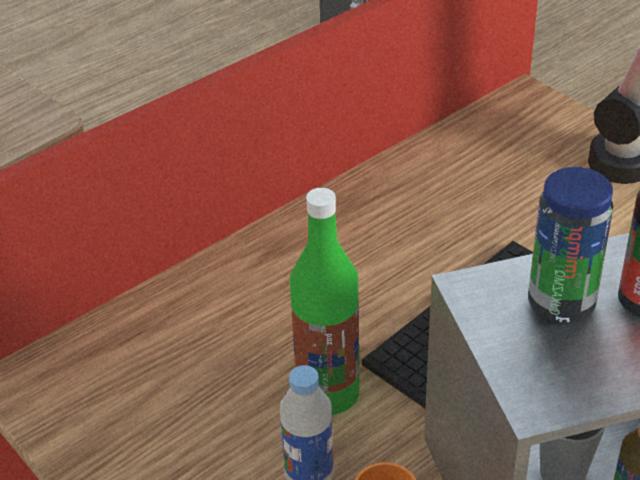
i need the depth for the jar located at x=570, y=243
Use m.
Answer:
1.04
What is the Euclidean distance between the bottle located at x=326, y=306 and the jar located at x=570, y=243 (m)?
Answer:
0.31
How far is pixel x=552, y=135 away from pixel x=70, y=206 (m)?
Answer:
0.77
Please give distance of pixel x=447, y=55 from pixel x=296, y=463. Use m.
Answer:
0.74
